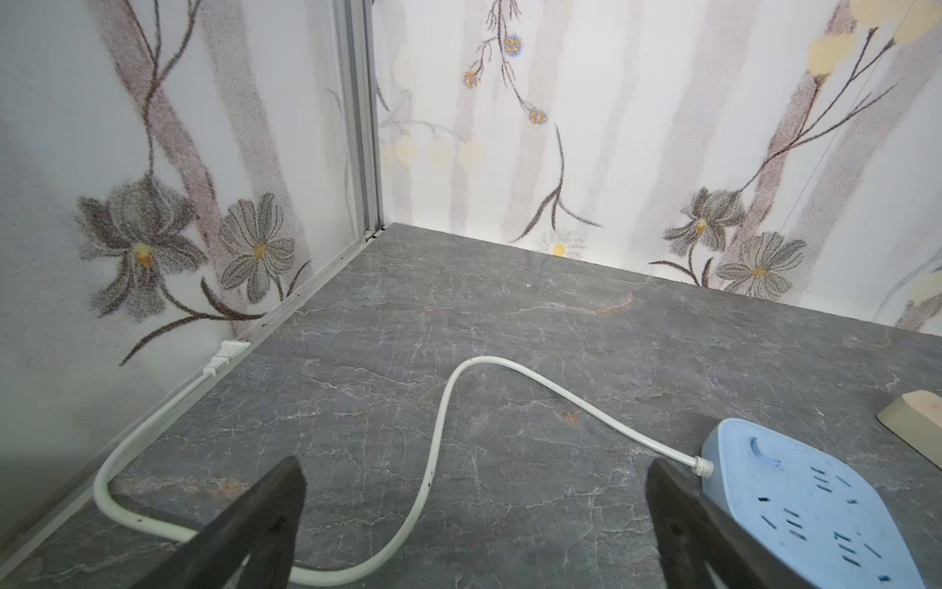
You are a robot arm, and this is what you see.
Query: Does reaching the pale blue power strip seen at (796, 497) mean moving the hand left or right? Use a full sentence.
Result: Relative to the gripper, the pale blue power strip seen at (796, 497) is on the right.
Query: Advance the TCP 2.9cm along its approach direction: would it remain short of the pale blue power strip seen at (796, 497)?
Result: yes
